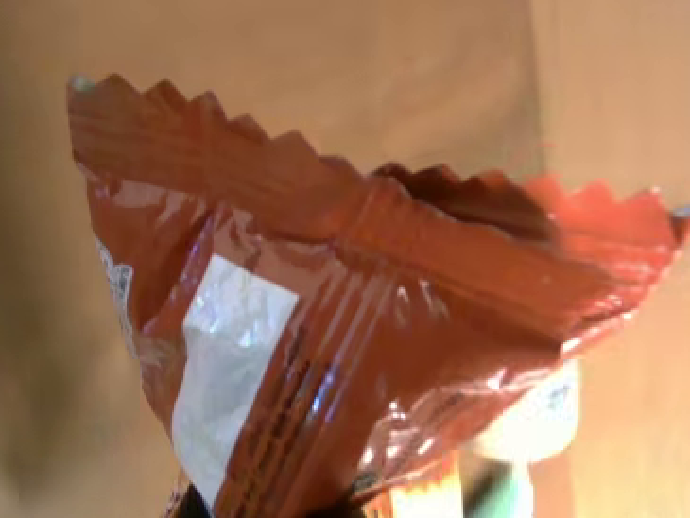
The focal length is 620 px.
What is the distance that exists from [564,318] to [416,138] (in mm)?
280

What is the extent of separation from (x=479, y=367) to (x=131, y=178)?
0.174 ft

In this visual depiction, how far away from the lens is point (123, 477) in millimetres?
208

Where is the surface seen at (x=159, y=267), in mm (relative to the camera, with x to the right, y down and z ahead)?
(-25, 1, 81)

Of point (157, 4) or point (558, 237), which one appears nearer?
point (558, 237)

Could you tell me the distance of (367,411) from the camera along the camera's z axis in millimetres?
73

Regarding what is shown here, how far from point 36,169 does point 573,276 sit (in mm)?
158

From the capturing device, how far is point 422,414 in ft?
0.251

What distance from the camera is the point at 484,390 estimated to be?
0.080 m

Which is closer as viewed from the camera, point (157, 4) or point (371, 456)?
point (371, 456)

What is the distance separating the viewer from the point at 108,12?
7.62 inches

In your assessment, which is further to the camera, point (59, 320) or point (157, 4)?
point (157, 4)

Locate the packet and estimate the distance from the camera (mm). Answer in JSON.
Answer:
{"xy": [356, 331], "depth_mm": 73}

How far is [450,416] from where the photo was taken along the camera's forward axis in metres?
0.079

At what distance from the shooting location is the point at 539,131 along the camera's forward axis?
19.06 inches

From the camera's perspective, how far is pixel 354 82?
30.3 centimetres

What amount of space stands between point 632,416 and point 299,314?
0.520 m

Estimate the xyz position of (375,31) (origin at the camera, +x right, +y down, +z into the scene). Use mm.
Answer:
(14, -113, 314)
